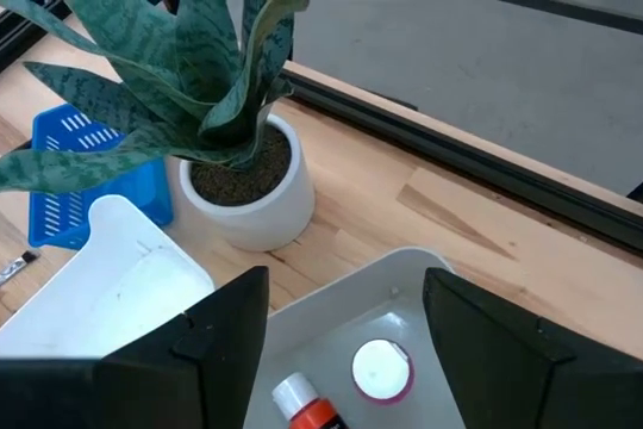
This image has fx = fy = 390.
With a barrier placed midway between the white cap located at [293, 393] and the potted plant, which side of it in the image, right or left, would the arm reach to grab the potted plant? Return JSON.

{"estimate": "left"}

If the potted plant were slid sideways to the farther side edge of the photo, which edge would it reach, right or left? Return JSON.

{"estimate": "right"}

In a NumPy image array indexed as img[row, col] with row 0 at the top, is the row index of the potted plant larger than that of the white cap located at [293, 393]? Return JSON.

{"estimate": "no"}

